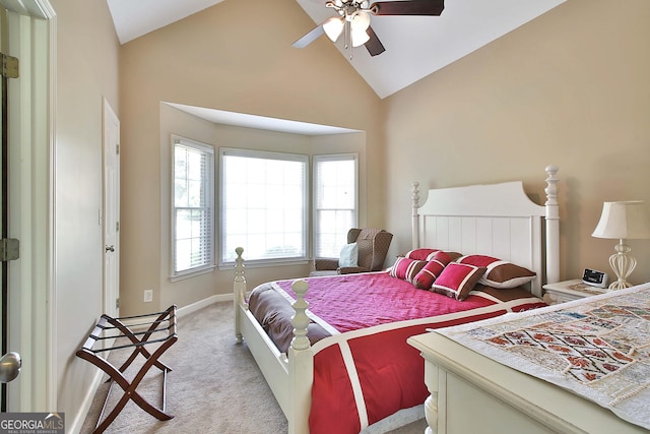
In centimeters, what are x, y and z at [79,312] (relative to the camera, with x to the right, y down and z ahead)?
(-150, 59, 190)

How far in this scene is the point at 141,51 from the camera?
3.26 meters

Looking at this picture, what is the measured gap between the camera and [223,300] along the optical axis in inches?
168

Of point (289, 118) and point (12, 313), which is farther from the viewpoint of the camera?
point (289, 118)

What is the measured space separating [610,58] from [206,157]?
4.07m

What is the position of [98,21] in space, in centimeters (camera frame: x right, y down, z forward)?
(-169, -146, 231)

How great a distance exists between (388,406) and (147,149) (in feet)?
10.8

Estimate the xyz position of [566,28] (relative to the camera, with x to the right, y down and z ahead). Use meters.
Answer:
(1.95, -1.52, 2.50)

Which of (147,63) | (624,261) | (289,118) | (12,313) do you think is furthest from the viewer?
(289,118)

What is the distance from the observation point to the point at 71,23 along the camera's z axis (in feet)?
5.68

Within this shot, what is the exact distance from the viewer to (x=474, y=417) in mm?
832

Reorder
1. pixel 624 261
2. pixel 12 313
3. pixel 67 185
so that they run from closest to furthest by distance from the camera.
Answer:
1. pixel 12 313
2. pixel 67 185
3. pixel 624 261

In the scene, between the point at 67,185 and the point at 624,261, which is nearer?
the point at 67,185

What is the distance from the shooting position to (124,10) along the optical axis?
2.78 meters

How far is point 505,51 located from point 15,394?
4.17 metres

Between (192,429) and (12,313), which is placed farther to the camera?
(192,429)

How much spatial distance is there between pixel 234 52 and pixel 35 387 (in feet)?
11.7

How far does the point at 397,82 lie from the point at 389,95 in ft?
0.89

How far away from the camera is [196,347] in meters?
2.87

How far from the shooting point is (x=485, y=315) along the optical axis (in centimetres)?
215

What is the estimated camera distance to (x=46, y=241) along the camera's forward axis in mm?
1359

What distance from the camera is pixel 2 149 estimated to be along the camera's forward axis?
4.25 ft

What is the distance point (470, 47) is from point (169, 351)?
4.20m
